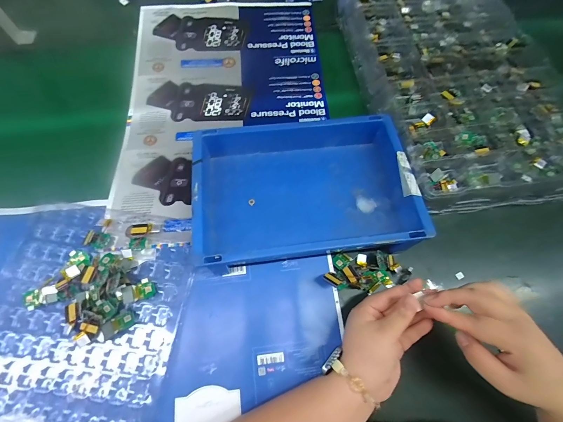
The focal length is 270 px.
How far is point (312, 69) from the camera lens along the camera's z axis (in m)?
0.562

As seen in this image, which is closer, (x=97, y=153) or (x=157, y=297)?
(x=157, y=297)

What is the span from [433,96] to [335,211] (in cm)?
26.9

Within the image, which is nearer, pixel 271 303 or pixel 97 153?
pixel 271 303

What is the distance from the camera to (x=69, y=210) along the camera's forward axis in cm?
41.0

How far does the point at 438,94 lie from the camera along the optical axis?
1.560 ft

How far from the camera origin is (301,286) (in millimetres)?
384

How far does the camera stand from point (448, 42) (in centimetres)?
52.4

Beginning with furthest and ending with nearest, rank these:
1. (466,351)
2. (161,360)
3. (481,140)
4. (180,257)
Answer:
(481,140) → (180,257) → (161,360) → (466,351)

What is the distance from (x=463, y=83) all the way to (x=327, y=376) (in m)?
0.546

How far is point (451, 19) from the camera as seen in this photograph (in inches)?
21.70

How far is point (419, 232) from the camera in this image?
0.352 m

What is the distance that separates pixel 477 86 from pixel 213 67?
0.491 meters

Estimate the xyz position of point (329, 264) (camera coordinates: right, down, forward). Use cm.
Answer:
(6.8, 7.6, 39.5)

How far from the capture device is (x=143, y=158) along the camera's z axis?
47.2 cm

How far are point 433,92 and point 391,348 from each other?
418 millimetres

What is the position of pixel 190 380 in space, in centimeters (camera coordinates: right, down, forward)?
(-11.3, 21.0, 34.0)

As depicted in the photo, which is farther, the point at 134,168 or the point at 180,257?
the point at 134,168

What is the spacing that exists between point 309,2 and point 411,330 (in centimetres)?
69.1

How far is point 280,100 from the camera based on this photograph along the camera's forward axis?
53.2 centimetres

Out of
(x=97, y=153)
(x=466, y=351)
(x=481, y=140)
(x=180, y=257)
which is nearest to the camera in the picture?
(x=466, y=351)

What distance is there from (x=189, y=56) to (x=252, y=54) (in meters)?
0.131

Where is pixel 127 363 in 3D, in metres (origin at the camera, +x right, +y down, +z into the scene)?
(-0.191, 0.190, 0.340)
